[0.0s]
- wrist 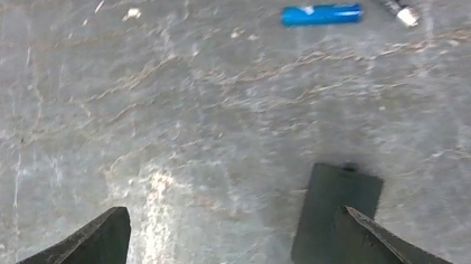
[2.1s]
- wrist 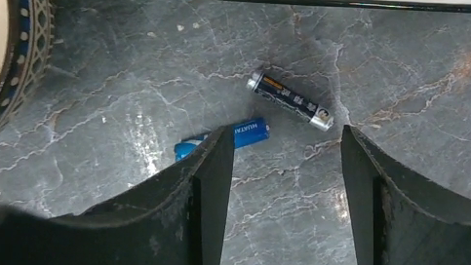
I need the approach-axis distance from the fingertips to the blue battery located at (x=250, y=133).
0.5 in
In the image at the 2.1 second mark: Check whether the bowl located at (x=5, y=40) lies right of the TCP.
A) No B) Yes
A) No
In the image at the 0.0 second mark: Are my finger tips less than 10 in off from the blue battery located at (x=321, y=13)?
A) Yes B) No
A) Yes
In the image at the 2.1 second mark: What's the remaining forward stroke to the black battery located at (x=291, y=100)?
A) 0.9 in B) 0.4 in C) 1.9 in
A) 0.9 in
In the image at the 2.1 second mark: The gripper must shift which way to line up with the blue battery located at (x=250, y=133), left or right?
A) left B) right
A) left
